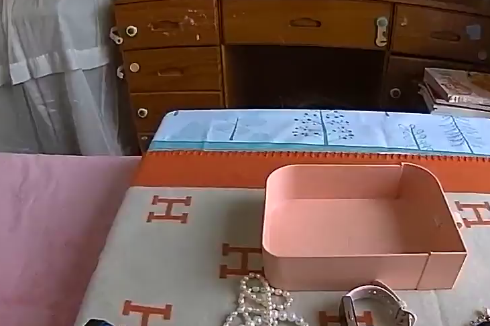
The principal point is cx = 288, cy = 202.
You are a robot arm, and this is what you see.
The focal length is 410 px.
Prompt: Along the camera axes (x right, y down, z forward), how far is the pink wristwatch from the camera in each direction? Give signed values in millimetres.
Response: (74, 96, 337)

